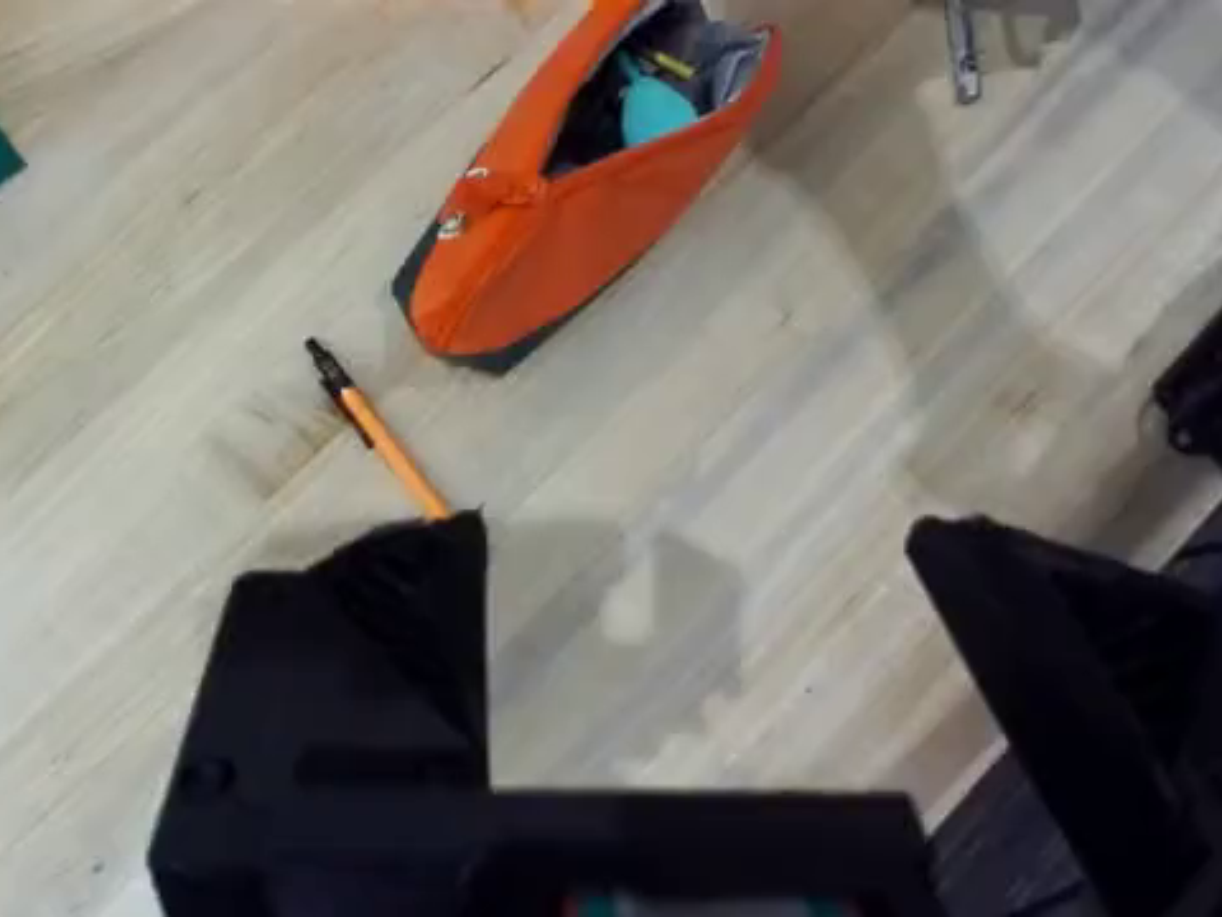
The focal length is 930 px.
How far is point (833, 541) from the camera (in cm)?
48.9
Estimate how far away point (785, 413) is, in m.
0.497
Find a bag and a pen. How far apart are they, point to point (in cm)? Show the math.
Bag: at (566, 199), depth ≈ 40.8 cm
Pen: at (334, 380), depth ≈ 47.3 cm
Offset in the image plane ≈ 13.5 cm
Depth offset = 47.3 - 40.8 = 6.5 cm
Straight-line distance = √(offset in the image plane² + depth offset²) = √(13.5² + 6.5²) = 15.0 cm
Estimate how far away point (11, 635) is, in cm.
45.4
